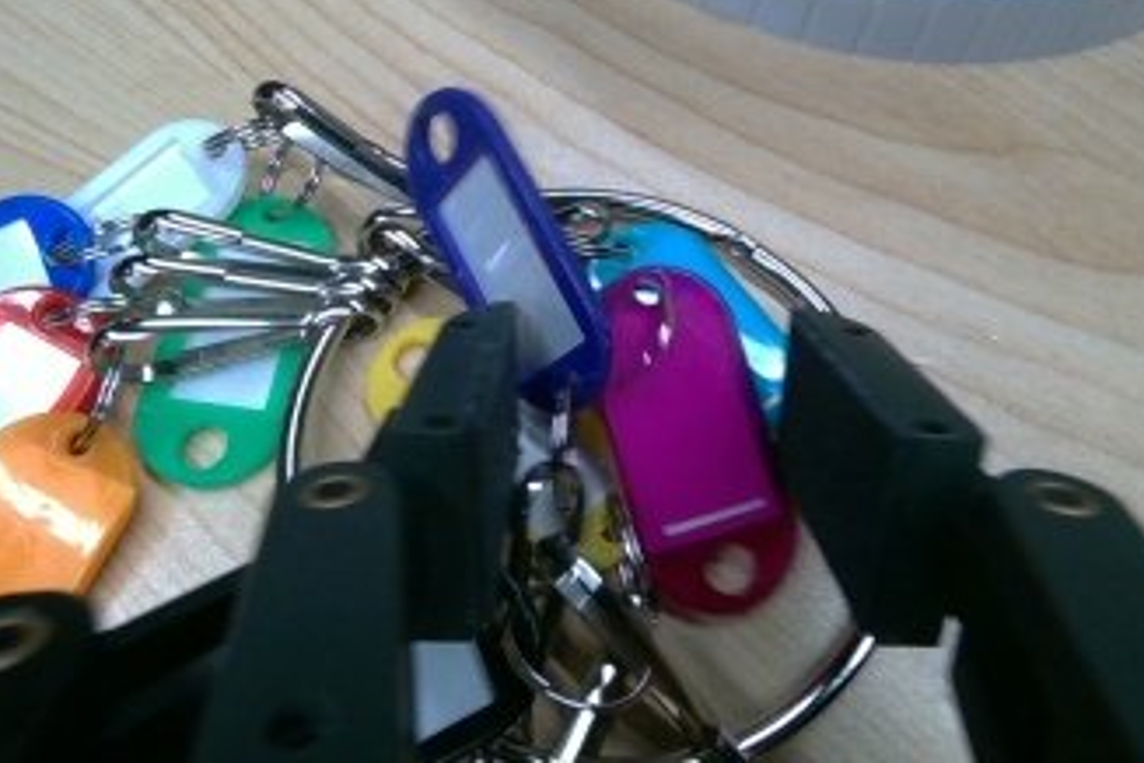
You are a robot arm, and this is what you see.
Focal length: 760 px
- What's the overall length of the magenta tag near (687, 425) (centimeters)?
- 4.9cm
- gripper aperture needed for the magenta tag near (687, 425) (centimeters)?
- 2.0cm
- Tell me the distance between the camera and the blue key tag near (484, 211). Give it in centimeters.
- 9.7cm
